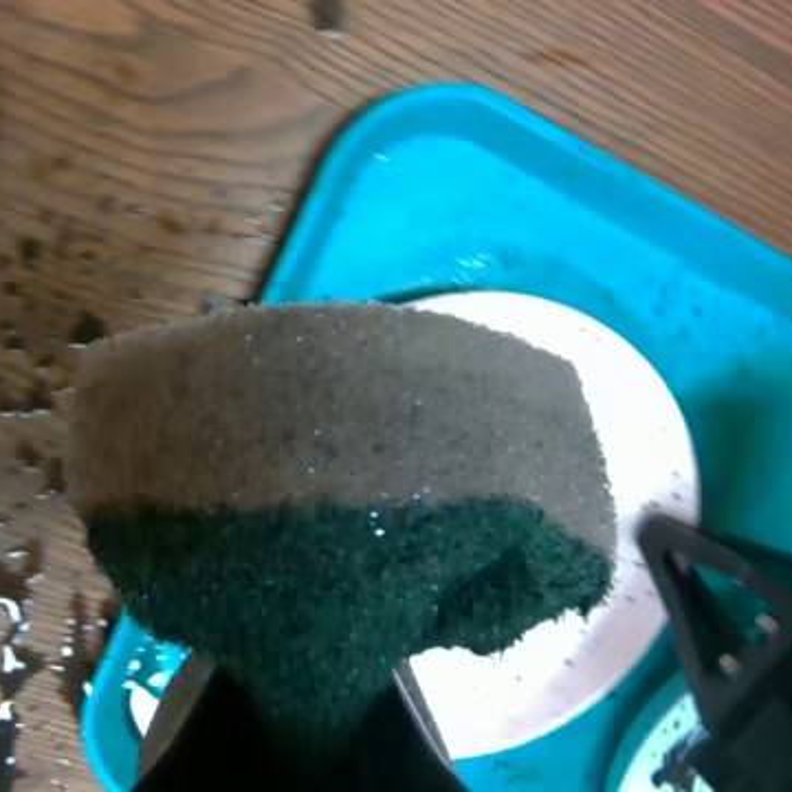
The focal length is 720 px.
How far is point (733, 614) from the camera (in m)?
0.290
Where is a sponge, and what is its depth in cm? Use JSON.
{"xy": [337, 463], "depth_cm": 6.6}
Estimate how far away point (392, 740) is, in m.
0.062
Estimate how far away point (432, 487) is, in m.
0.066
